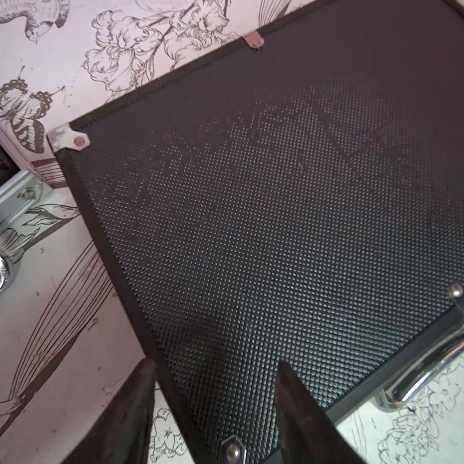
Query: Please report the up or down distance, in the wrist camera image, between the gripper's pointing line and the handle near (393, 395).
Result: 3.3 inches down
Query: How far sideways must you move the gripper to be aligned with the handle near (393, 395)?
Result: 4.7 inches right
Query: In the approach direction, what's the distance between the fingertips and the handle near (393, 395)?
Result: 1.8 inches
